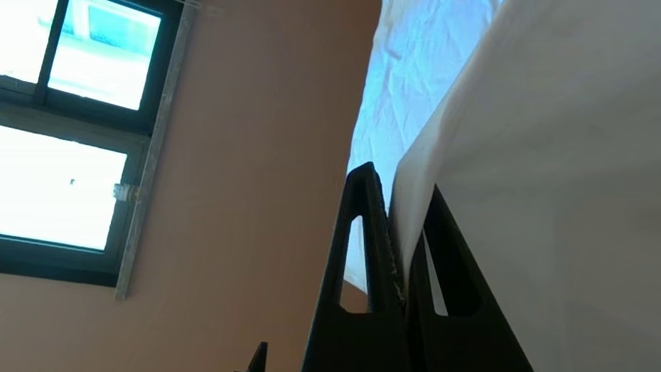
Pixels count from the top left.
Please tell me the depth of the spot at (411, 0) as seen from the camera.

1.05 m.

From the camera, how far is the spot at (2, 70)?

1.67 m.

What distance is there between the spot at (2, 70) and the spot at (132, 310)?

0.97 m.

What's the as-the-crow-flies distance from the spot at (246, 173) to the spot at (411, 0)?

1.06 m.

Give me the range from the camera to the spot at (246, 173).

1.89 m.

